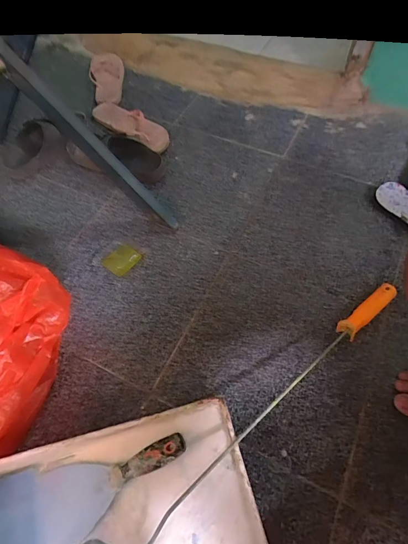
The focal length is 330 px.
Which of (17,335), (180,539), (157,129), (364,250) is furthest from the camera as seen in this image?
(157,129)

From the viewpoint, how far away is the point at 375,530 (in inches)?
16.74

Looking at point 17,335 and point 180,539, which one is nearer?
point 180,539

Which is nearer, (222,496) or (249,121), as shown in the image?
(222,496)

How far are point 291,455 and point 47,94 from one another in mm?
693

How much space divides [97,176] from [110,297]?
0.322 m

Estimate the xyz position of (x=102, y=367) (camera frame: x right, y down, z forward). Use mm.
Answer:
(-168, 158, 543)

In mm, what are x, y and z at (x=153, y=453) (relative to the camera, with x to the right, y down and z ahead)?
(-65, 236, 425)

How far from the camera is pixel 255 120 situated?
33.73 inches

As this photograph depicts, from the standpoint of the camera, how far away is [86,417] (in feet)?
1.654

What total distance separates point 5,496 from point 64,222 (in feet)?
1.608

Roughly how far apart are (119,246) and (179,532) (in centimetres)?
47.6

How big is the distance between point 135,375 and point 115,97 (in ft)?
2.516

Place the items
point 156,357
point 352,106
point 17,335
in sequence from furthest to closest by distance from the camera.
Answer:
point 352,106 > point 156,357 > point 17,335

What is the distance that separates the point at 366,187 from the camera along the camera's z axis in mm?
734

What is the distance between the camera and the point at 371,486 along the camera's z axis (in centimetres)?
45.2

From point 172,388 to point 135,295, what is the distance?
0.185 m

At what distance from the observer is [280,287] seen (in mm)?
609

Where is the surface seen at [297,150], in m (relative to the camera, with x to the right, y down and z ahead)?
(0.225, -0.292, 0.785)

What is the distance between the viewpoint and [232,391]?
518 millimetres

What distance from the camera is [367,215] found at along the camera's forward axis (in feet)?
2.227

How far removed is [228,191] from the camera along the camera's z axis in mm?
736

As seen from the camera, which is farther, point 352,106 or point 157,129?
point 352,106
